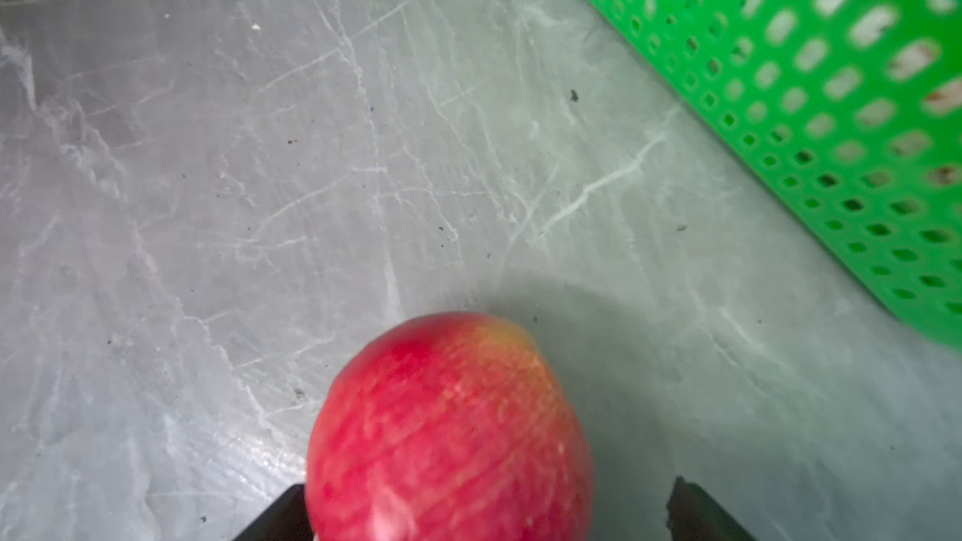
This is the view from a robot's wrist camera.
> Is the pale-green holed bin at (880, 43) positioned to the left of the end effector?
No
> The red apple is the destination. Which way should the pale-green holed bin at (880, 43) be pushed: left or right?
Left
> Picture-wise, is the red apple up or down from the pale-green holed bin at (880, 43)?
Down
